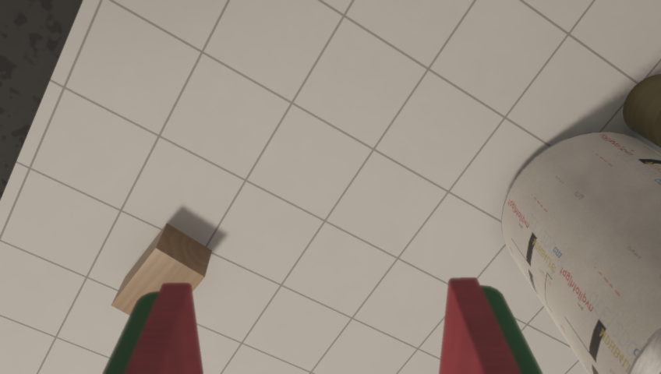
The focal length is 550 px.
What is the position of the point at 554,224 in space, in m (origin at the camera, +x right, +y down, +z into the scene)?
(0.081, 0.013, 0.201)

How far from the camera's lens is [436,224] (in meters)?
0.249

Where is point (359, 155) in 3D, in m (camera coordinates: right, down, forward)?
(0.012, -0.013, 0.233)

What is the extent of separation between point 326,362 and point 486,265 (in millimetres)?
94

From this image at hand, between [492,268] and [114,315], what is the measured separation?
18.0 centimetres

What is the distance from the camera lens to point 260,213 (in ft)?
0.796

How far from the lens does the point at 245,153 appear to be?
230mm

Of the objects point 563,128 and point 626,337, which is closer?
point 626,337

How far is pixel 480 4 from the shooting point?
8.25 inches

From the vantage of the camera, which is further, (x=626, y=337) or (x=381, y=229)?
(x=381, y=229)

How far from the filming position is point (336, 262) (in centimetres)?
25.5

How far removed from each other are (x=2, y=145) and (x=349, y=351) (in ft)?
0.596

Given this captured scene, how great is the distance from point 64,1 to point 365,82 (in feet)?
0.380

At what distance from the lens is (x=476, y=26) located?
0.213 meters

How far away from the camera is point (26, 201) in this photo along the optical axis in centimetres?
23.4

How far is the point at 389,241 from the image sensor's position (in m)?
0.252

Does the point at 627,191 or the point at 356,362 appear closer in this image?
the point at 627,191

